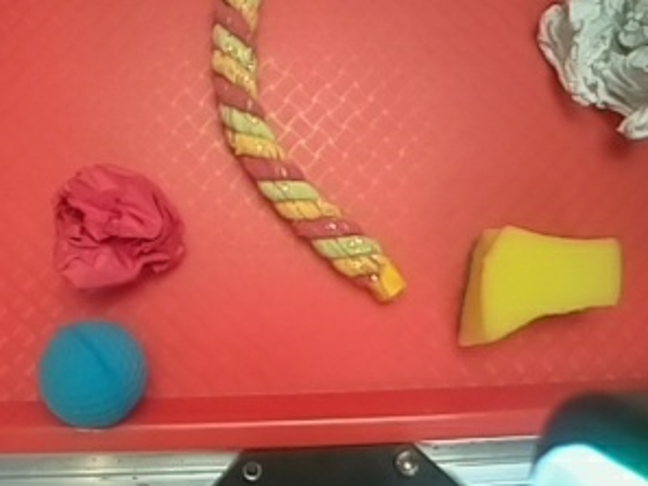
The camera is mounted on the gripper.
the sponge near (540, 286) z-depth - 11.4 inches
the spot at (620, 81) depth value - 11.6 inches
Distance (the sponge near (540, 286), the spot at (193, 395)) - 5.7 inches
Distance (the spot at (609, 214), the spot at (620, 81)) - 2.2 inches
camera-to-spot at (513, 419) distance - 11.1 inches
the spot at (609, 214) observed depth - 12.1 inches
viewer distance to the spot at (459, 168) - 12.0 inches
